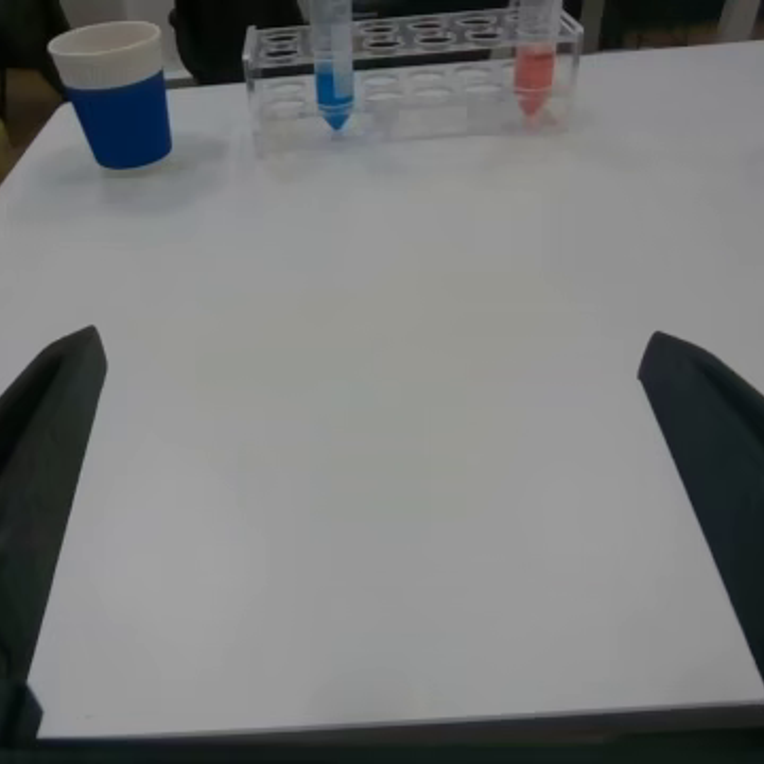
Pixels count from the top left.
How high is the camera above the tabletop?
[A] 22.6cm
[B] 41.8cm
[A] 22.6cm
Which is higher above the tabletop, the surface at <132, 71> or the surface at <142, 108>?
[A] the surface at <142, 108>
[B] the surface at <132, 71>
[B] the surface at <132, 71>
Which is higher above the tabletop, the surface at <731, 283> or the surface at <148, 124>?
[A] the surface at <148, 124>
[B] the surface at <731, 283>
[A] the surface at <148, 124>
